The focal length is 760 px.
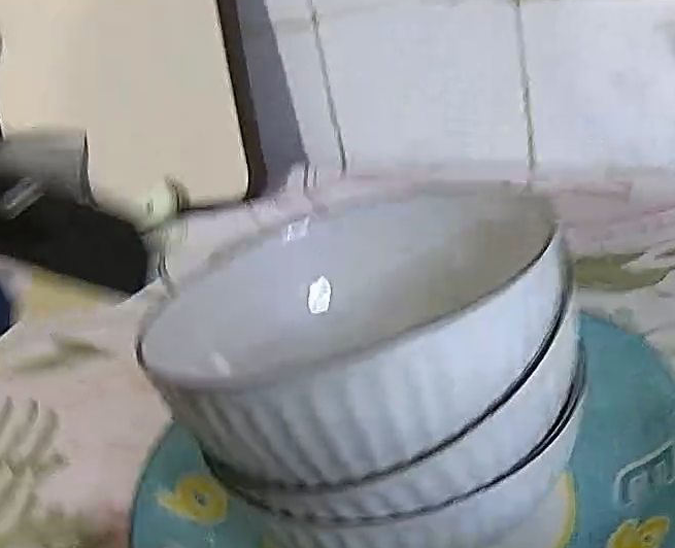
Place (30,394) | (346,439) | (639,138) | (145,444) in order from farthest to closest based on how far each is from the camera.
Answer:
(639,138) > (30,394) > (145,444) > (346,439)

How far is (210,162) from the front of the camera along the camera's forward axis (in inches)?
23.25

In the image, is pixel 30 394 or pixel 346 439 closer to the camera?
pixel 346 439

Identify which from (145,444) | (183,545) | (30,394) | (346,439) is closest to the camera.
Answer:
(346,439)

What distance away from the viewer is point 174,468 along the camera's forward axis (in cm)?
28.3

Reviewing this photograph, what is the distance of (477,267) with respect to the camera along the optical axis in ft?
0.77

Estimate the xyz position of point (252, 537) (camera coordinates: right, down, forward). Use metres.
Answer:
(-0.032, 0.095, 0.267)

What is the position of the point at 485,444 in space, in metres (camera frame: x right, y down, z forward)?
(0.036, 0.042, 0.183)

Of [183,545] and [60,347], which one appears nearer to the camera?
[183,545]

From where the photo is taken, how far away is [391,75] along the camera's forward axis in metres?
0.56

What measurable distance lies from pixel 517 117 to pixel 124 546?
0.39 meters

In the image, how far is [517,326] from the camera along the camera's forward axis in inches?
6.91

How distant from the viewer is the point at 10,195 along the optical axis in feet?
0.42

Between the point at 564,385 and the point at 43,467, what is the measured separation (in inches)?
11.56

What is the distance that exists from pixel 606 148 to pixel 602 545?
1.198 ft

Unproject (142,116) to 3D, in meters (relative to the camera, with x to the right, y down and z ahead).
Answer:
(-0.158, -0.129, 0.599)

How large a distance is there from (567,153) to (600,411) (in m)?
0.31

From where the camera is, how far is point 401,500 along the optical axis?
186mm

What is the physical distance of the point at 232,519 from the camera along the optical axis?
27.3 cm

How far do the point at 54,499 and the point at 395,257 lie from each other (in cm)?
22.2

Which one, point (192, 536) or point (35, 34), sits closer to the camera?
point (192, 536)

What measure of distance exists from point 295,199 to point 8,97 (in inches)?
11.86

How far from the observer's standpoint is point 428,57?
0.54 metres
